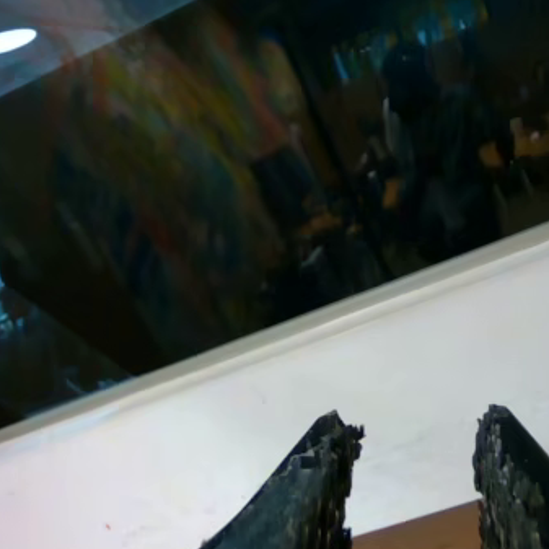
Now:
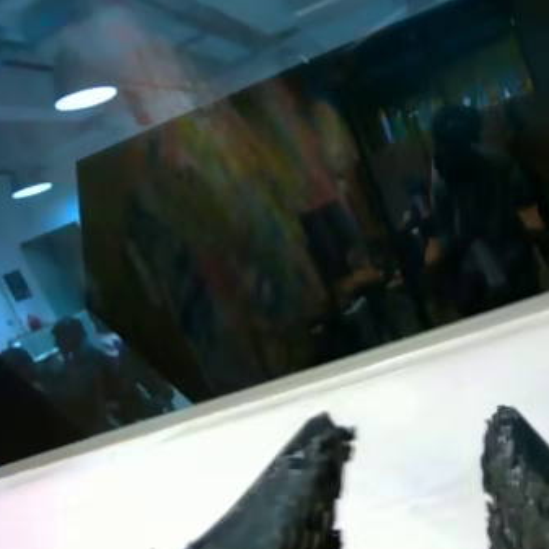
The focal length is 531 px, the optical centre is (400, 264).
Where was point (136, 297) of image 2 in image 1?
[75, 260]
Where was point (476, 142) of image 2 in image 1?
[433, 78]
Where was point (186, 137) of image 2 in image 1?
[116, 82]
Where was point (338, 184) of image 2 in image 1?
[290, 128]
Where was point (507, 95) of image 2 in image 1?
[462, 27]
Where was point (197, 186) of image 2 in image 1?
[132, 137]
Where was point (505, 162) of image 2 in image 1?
[464, 99]
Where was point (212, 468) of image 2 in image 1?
[174, 433]
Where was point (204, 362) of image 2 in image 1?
[156, 325]
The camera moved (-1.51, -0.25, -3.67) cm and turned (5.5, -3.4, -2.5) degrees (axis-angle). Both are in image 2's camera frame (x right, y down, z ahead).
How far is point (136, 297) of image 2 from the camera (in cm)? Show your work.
Match in image 1: (75, 260)
Lens distortion: small
With the camera's turn undone = (75, 260) rotated by (-5.5, 3.4, 2.5) degrees = (115, 297)
Parallax in x = 115 - 136 = -21 px
Pixels from centre = 115 - 400 = -285 px
Depth = (focal length × move right - pixels from centre × move ahead) / parallax = (531 × (-1.51) - (-285) × (-3.67)) / (-21) = (-801.81 - 1045.95) / (-21) = -1847.76 / (-21) = 88.0 cm
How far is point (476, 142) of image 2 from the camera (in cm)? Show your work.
Match in image 1: (433, 78)
Lens distortion: small
With the camera's turn undone = (433, 78) rotated by (-5.5, 3.4, 2.5) degrees = (470, 135)
Parallax in y = 135 - 142 = -7 px, too small to triangulate
Estimated depth ≈ 77.9 cm
